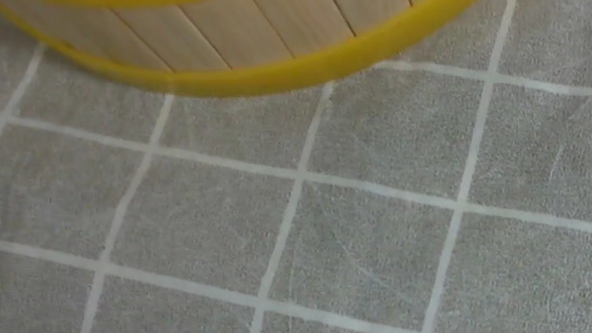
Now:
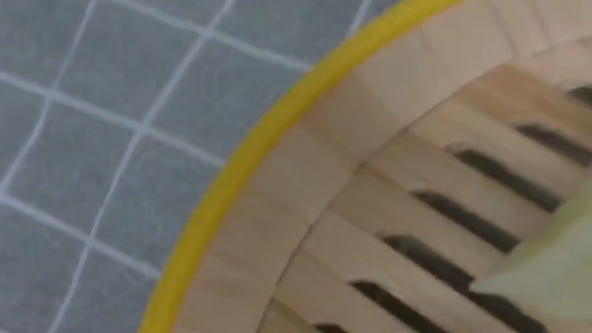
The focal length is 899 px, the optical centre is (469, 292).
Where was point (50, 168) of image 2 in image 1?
out of view
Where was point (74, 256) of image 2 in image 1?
out of view
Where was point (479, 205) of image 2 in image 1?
out of view
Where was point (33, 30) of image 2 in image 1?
out of view
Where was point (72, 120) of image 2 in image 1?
out of view
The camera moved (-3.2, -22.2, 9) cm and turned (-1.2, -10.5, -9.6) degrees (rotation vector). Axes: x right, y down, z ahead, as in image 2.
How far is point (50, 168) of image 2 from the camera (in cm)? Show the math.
In image 1: out of view, so can't triangulate
Depth ≈ 29.5 cm
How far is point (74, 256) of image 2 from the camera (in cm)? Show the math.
In image 1: out of view, so can't triangulate
Depth ≈ 28.1 cm
